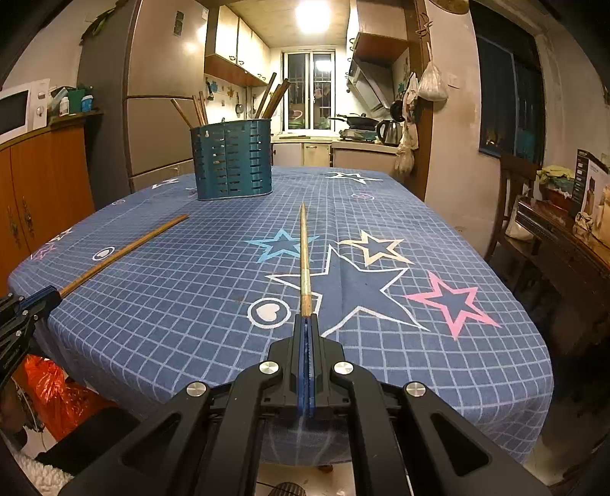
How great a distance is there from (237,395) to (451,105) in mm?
1578

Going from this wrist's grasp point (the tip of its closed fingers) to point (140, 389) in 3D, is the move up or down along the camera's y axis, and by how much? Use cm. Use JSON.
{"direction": "down", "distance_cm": 3.5}

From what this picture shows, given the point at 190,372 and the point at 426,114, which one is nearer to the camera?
the point at 190,372

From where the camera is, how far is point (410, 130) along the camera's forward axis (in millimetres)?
1164

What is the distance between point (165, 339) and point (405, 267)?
0.195 metres

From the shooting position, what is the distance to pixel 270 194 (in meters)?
0.416

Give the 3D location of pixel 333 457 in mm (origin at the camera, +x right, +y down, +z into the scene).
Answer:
(14, 90, 78)

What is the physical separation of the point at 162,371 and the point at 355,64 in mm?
2507

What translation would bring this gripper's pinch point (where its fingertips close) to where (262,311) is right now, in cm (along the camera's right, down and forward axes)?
(-2.8, -0.3, 1.9)

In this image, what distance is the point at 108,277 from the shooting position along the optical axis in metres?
0.178

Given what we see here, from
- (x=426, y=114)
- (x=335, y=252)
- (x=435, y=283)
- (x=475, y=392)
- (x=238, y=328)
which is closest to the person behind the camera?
(x=475, y=392)

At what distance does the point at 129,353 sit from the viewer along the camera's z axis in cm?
10.7

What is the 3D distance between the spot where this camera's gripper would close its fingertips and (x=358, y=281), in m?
0.066

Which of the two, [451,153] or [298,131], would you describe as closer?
[451,153]

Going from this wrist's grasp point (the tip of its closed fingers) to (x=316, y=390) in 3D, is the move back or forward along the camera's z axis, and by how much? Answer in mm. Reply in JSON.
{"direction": "back", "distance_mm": 57}

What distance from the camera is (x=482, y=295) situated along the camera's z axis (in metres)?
0.152

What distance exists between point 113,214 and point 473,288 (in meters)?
0.626

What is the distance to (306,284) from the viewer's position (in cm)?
16.5

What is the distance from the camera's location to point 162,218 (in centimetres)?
32.9

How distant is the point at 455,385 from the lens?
90mm

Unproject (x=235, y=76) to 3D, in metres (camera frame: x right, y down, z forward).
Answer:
(-0.815, -2.183, 2.081)

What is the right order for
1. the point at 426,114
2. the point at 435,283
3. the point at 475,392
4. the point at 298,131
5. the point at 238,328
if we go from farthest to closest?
the point at 298,131, the point at 426,114, the point at 435,283, the point at 238,328, the point at 475,392

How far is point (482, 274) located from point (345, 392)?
0.194 meters

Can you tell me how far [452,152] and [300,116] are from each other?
2.678 m

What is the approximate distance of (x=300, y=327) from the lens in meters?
0.114

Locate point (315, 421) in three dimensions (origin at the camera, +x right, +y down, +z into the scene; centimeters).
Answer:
(0.5, 6.9, 8.3)

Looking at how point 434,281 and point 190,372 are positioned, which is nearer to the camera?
point 190,372
